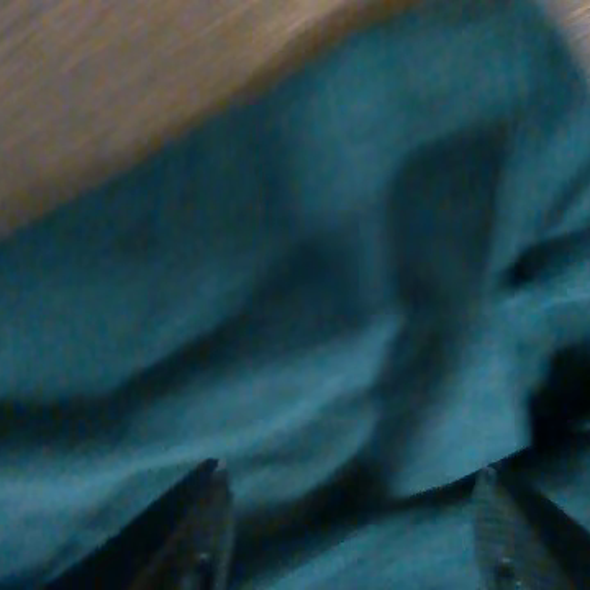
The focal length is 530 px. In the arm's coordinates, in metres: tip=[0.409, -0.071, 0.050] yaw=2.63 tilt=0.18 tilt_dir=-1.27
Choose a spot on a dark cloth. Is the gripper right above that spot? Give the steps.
Dark cloth: pixel (336, 308)
Going straight down, the gripper lands at: (381, 354)
Gap right in the image ≈ -0.013 m
Gap up in the image ≈ 0.012 m
Image right, in the arm's axes = (cos(yaw), sin(yaw)) = (cos(2.63), sin(2.63)) = (-0.872, 0.490)
Image up, in the arm's axes = (-sin(yaw), cos(yaw)) = (-0.490, -0.872)
Move = gap right × image right + gap up × image up = -0.013 × (-0.872, 0.490) + 0.012 × (-0.490, -0.872) = (0.005, -0.017) m
Target = tip + move = (0.409, -0.071) + (0.005, -0.017) = (0.414, -0.088) m
Distance to move = √(0.005² + (-0.017)²) = 0.018 m
Lined up (within 0.02 m)? 0.018 < 0.02, so yes
